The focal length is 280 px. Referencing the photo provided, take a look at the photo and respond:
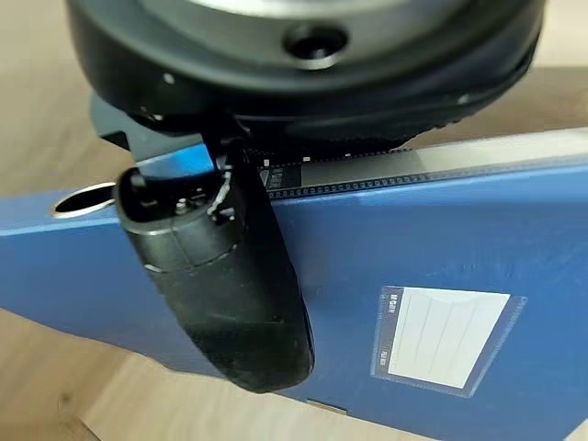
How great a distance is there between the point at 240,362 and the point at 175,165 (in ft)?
0.19

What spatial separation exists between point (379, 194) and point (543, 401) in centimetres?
15.1

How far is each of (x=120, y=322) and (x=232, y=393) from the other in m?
0.15

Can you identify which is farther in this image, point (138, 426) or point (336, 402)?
point (138, 426)

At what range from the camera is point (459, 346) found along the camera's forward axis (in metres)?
0.12

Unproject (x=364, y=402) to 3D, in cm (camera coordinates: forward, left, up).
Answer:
(17.9, -4.6, -11.3)

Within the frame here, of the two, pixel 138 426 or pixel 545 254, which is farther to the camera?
pixel 138 426

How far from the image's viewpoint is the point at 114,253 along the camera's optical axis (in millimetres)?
111

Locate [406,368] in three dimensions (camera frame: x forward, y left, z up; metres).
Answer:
(0.141, -0.057, -0.072)

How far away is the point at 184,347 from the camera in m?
0.17

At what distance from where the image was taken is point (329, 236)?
0.284 feet

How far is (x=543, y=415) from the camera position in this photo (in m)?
0.14

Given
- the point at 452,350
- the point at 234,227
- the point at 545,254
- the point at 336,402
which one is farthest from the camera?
the point at 336,402

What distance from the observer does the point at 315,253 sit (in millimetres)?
92

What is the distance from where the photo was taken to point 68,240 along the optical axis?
0.11 m

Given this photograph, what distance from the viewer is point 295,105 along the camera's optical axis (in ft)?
0.17

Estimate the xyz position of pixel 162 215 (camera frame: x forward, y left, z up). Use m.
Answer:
(0.059, 0.028, 0.003)

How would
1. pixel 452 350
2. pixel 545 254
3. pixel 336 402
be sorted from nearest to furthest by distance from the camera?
1. pixel 545 254
2. pixel 452 350
3. pixel 336 402

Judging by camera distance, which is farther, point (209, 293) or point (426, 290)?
point (426, 290)

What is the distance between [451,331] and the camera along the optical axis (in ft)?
0.38

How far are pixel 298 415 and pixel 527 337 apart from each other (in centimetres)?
20.0

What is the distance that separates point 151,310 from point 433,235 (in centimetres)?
13.3

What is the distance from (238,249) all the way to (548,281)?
0.329 ft
